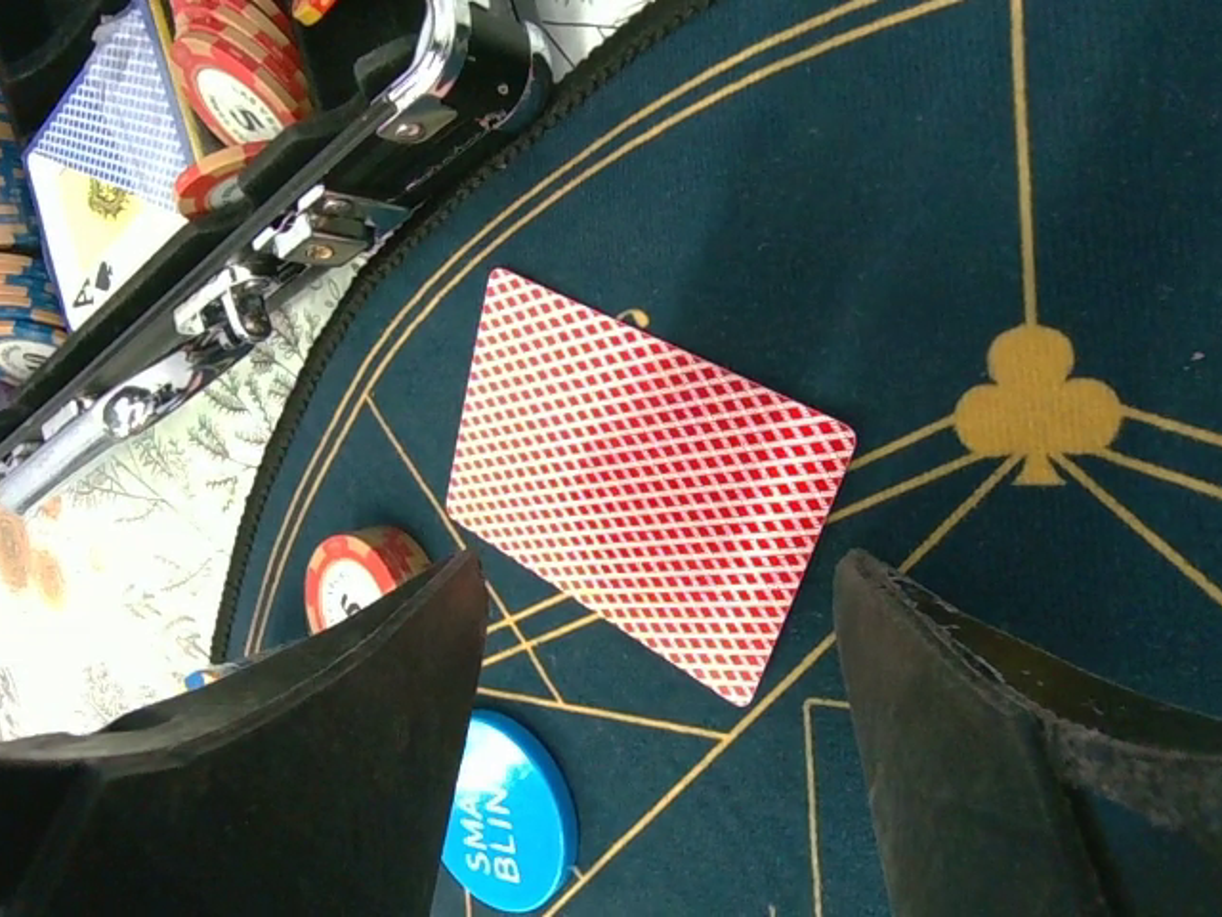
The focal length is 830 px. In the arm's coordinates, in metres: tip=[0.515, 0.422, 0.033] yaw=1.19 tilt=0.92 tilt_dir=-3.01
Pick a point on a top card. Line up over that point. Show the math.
Top card: at (646, 472)
Going straight down, the gripper lands at: (706, 552)
Error right in the image ≈ -0.014 m
Error up in the image ≈ 0.015 m
Image right, in the arm's axes = (cos(yaw), sin(yaw)) = (cos(1.19), sin(1.19)) = (0.372, 0.928)
Image up, in the arm's axes = (-sin(yaw), cos(yaw)) = (-0.928, 0.372)
Move = error right * image right + error up * image up = -0.014 * (0.372, 0.928) + 0.015 * (-0.928, 0.372) = (-0.019, -0.007) m
Target = tip + move = (0.515, 0.422) + (-0.019, -0.007) = (0.496, 0.415) m
Length of the move = sqrt((-0.019)^2 + (-0.007)^2) = 0.02025 m
Lined up before moving (within 0.02 m)? 0.02025 >= 0.02, so no
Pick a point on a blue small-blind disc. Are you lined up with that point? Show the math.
Blue small-blind disc: at (510, 826)
Going straight down, the gripper lands at: (706, 552)
Error right in the image ≈ -0.054 m
Error up in the image ≈ -0.073 m
Image right, in the arm's axes = (cos(yaw), sin(yaw)) = (cos(1.19), sin(1.19)) = (0.372, 0.928)
Image up, in the arm's axes = (-sin(yaw), cos(yaw)) = (-0.928, 0.372)
Move = error right * image right + error up * image up = -0.054 * (0.372, 0.928) + (-0.073) * (-0.928, 0.372) = (0.048, -0.077) m
Target = tip + move = (0.515, 0.422) + (0.048, -0.077) = (0.563, 0.345) m
Length of the move = sqrt(0.048^2 + (-0.077)^2) = 0.091 m
Lined up (within 0.02 m)? 0.091 >= 0.02, so no
